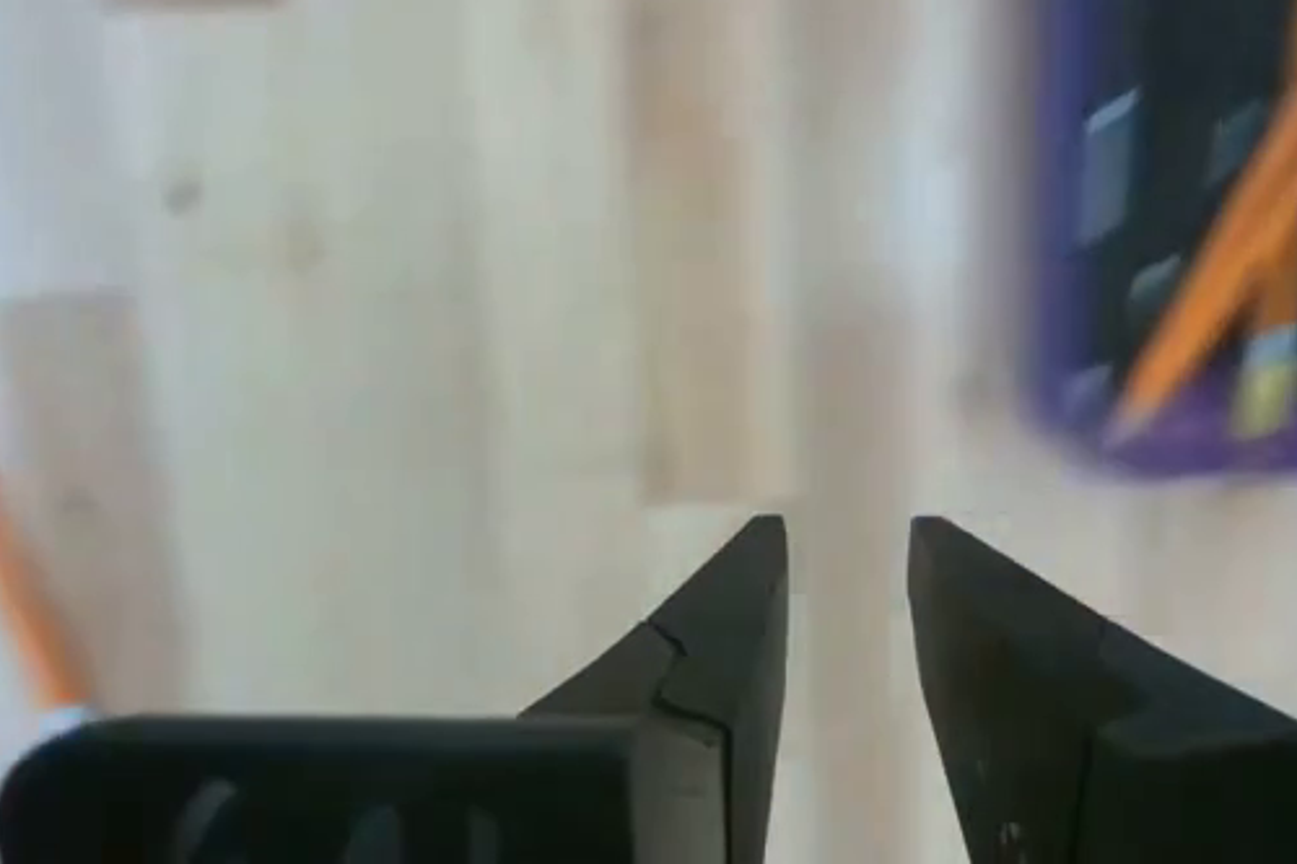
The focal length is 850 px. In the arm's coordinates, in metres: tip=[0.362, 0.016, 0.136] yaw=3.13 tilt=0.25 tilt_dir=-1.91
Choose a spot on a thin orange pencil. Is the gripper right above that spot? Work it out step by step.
Thin orange pencil: at (1241, 255)
Going straight down, the gripper lands at: (767, 405)
Offset right in the image: about 0.132 m
Offset up in the image: about 0.045 m
Image right, in the arm's axes = (cos(yaw), sin(yaw)) = (cos(3.13), sin(3.13)) = (-1.000, 0.012)
Image up, in the arm's axes = (-sin(yaw), cos(yaw)) = (-0.012, -1.000)
Move = offset right * image right + offset up * image up = 0.132 * (-1.000, 0.012) + 0.045 * (-0.012, -1.000) = (-0.133, -0.043) m
Target = tip + move = (0.362, 0.016) + (-0.133, -0.043) = (0.229, -0.027) m
Distance to move = sqrt((-0.133)^2 + (-0.043)^2) = 0.140 m
Lined up (within 0.02 m)? 0.140 >= 0.02, so no
